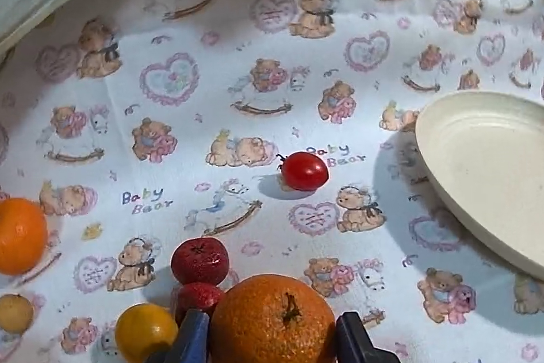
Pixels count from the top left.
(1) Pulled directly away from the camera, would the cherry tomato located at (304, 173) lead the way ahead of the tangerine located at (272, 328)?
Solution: yes
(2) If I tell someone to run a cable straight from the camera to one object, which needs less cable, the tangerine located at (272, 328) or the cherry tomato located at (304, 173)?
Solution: the tangerine
